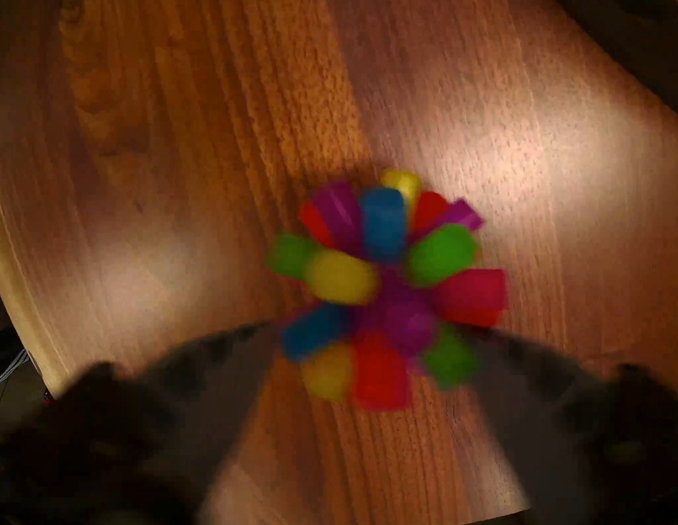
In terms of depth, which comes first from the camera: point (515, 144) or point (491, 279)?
point (491, 279)
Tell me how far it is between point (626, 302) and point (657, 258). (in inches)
1.0
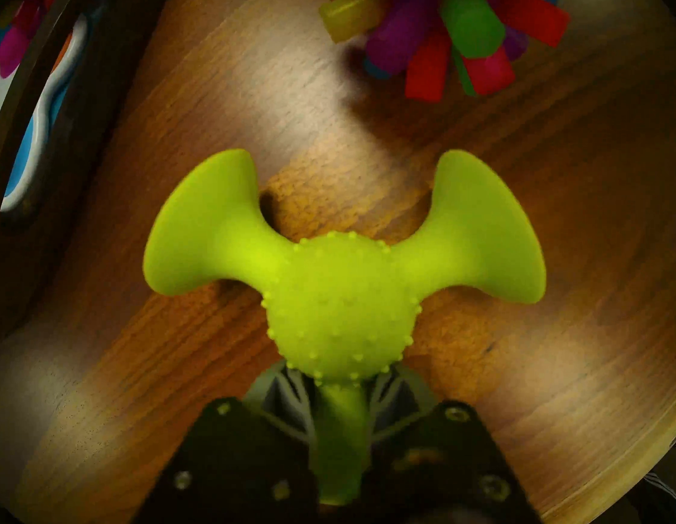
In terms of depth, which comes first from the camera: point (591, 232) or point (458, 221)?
point (458, 221)
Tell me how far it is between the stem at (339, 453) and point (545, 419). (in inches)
3.7
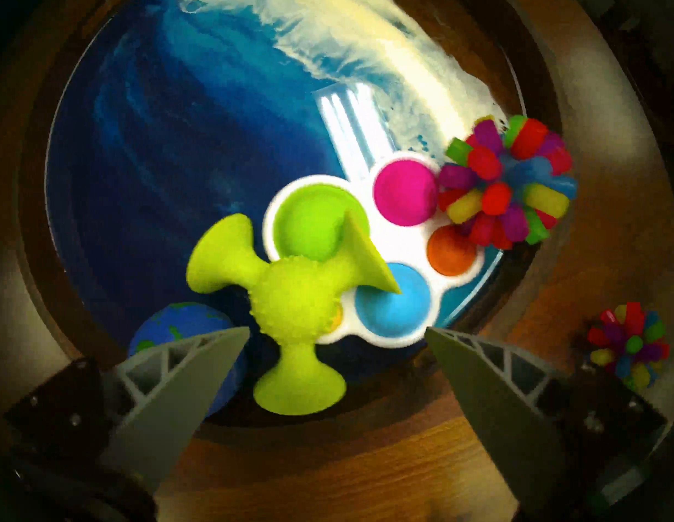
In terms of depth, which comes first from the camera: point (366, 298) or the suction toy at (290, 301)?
suction toy at (290, 301)
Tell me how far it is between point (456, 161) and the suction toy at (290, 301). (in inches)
4.5
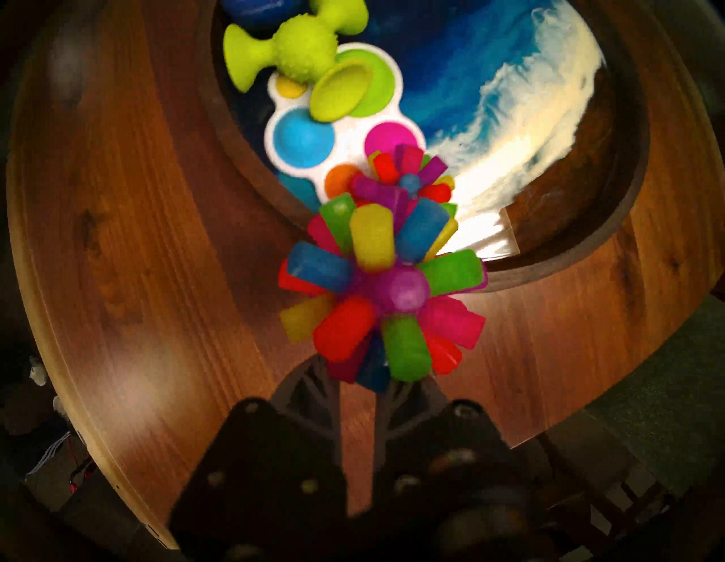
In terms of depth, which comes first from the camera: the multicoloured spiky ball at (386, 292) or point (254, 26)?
multicoloured spiky ball at (386, 292)
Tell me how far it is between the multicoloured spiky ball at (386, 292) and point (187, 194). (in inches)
8.7
